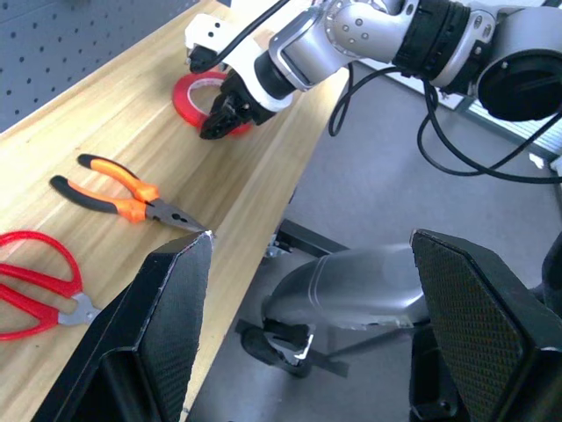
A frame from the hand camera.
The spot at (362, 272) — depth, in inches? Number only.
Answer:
16
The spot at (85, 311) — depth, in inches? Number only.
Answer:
11
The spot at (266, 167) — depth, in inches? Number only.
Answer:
17
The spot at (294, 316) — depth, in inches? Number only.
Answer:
21
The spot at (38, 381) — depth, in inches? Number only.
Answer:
10
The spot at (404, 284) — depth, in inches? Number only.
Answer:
15
